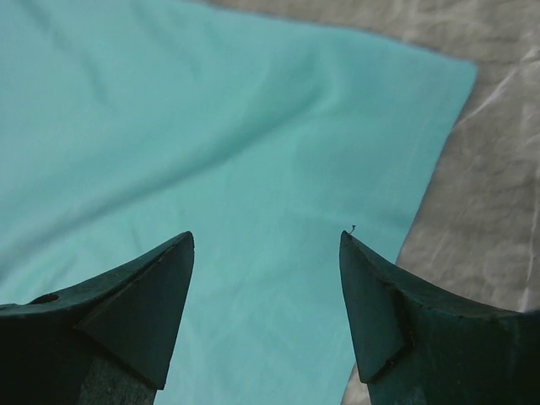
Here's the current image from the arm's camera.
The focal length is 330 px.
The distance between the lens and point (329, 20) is 21.2 cm.
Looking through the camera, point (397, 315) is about 7.5 cm away.
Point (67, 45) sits 23.9 cm from the camera.
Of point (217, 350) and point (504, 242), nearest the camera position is point (504, 242).
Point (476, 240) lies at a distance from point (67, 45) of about 32.3 cm.
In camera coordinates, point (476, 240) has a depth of 22.8 cm.
